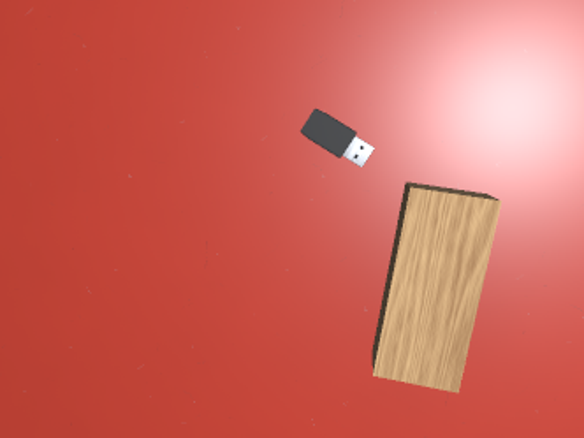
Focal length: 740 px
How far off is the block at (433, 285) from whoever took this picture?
14.3in
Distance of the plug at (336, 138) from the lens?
15.4in
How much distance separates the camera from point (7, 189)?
16.6in
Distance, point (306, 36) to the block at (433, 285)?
5.7in
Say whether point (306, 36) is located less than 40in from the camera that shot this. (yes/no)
yes
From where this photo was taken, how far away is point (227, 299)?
16.4in
